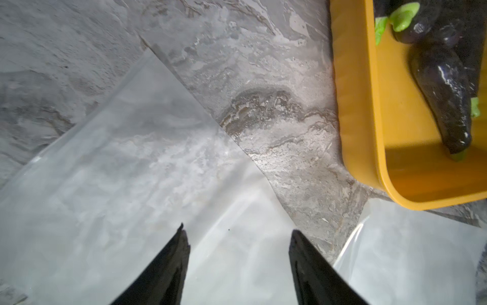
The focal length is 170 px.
Right now, the yellow tray @ (x=396, y=158) is 10.9 inches from the gripper tips.
